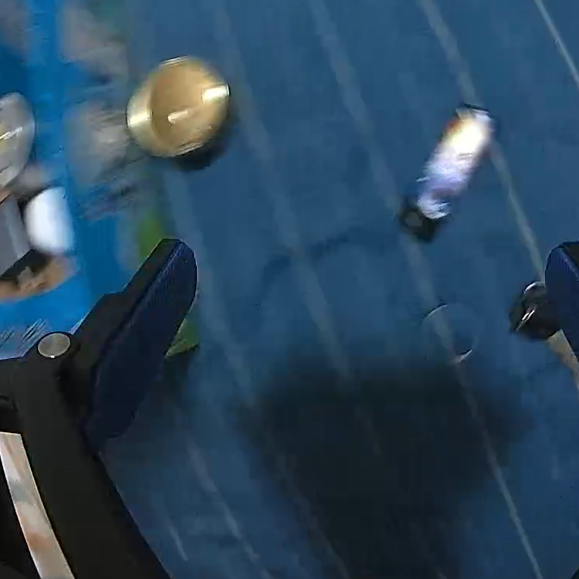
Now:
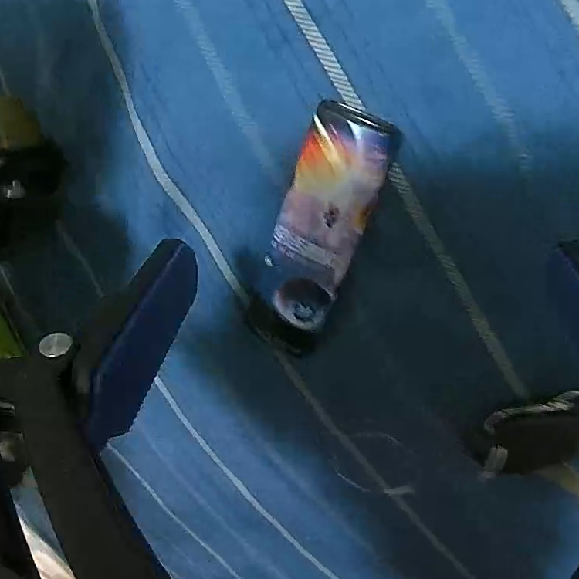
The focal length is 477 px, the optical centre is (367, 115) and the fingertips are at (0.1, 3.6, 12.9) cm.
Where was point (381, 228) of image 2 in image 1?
[482, 170]
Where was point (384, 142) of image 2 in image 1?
[493, 123]
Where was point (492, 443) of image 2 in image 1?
[527, 308]
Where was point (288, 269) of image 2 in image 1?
[435, 182]
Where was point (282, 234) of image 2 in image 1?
[432, 164]
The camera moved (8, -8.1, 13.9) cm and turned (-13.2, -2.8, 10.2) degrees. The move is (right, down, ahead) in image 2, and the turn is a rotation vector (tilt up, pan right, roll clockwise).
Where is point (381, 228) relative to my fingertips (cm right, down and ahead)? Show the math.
Match in image 1: (482, 170)
Lens distortion: small
With the camera's turn undone = (482, 170) rotated by (13.2, 2.8, -10.2) degrees = (506, 36)
Parallax in y = 36 − 228 = -192 px
Pixels from centre = 36 − 115 = -79 px
Depth = (focal length × move down − pixels from centre × move ahead) / parallax = (477 × (-8.1) − (-79) × 13.9) / (-192) = (-3863.7 − (-1098.1)) / (-192) = -2765.6 / (-192) = 14.4 cm
Right of the camera = (x − centre x) × depth / focal length = (381 − 367) × 14.4 / 477 = 0.4 cm
Down from the camera = (y − centre y) × depth / focal length = (228 − 115) × 14.4 / 477 = 3.4 cm
Offset = (right, down, depth) − fingertips = (0.4, 3.4, 14.4) − (0.1, 3.6, 12.9) = (0.3, -0.2, 1.5) cm
Between the fingers? maybe
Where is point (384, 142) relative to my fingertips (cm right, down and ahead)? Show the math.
Match in image 1: (493, 123)
Lens distortion: small
With the camera's turn undone = (493, 123) rotated by (13.2, 2.8, -10.2) degrees = (512, -15)
Parallax in y = -15 − 142 = -157 px
Pixels from centre = -15 − 115 = -130 px
Depth = (focal length × move down − pixels from centre × move ahead) / parallax = (477 × (-8.1) − (-130) × 13.9) / (-157) = (-3863.7 − (-1807)) / (-157) = -2056.7 / (-157) = 13.1 cm
Right of the camera = (x − centre x) × depth / focal length = (384 − 367) × 13.1 / 477 = 0.5 cm
Down from the camera = (y − centre y) × depth / focal length = (142 − 115) × 13.1 / 477 = 0.7 cm
Offset = (right, down, depth) − fingertips = (0.5, 0.7, 13.1) − (0.1, 3.6, 12.9) = (0.4, -2.9, 0.2) cm
Between the fingers? no
